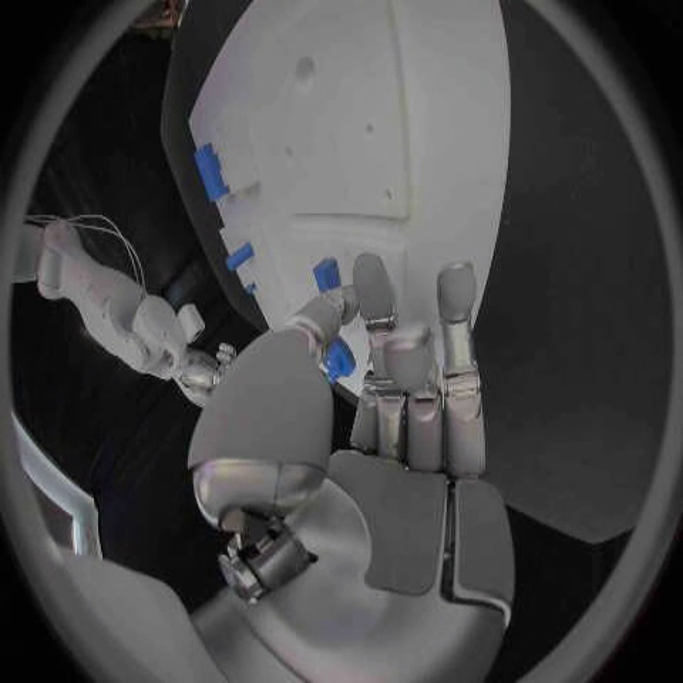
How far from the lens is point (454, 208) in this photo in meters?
0.086

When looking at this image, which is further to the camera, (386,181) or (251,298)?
(251,298)

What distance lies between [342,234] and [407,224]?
52mm

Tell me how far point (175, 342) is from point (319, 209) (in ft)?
0.955

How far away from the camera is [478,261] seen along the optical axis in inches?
3.61

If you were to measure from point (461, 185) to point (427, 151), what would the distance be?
0.023 meters

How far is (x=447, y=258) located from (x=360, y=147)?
2.88 inches

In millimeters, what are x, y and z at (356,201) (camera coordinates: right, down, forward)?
(7, -73, 113)

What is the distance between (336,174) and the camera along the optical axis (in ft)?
0.358

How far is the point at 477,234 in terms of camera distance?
8.5cm

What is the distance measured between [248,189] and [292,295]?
119mm

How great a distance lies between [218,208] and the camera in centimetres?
25.3

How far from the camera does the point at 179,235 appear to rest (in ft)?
2.092

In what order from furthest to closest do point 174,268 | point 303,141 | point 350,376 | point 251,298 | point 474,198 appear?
point 174,268 > point 251,298 > point 350,376 > point 303,141 > point 474,198

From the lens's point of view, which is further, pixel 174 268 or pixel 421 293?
pixel 174 268

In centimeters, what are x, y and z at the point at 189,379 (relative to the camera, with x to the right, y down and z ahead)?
(-26.3, 4.9, 26.7)

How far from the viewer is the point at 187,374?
265 mm

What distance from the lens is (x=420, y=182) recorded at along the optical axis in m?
0.089

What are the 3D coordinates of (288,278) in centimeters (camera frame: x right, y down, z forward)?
(-7.0, -6.4, 22.9)

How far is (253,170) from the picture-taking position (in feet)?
0.493

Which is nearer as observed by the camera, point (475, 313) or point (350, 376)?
point (475, 313)

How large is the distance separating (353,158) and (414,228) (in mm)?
50

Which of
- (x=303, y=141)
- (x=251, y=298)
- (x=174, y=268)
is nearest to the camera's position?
(x=303, y=141)
